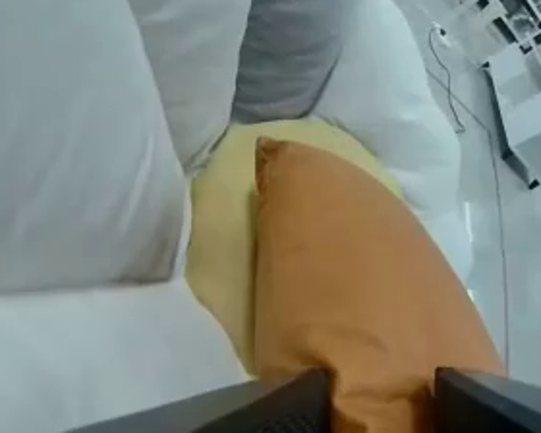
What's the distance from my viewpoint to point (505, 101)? 4.3 ft
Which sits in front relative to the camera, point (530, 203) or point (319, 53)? Point (319, 53)
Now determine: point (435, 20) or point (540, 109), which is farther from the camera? Point (435, 20)
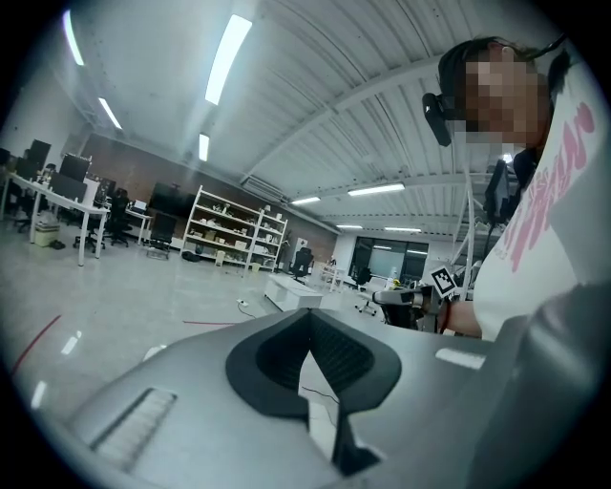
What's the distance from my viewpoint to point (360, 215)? 16.6 ft
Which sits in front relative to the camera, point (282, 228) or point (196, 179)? Point (196, 179)
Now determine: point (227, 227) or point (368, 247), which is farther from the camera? Point (368, 247)
